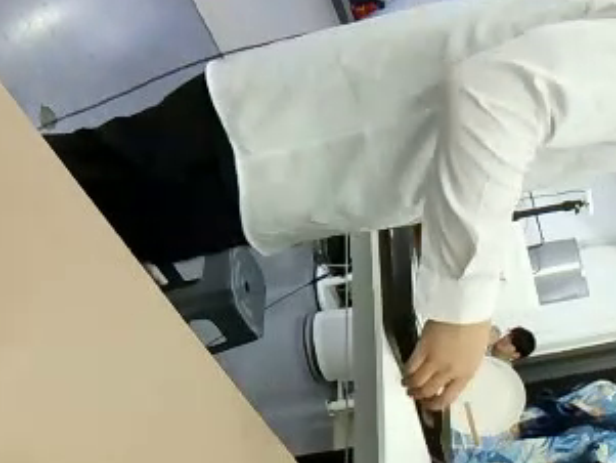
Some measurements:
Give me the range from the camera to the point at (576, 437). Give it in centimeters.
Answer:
216.8 cm
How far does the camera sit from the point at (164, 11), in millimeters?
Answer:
2926 mm
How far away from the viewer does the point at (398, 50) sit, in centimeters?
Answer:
84.1 cm
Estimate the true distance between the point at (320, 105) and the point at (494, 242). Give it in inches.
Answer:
10.1 in
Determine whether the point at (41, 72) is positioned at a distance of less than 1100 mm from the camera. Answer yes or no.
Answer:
No
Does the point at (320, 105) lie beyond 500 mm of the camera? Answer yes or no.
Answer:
Yes
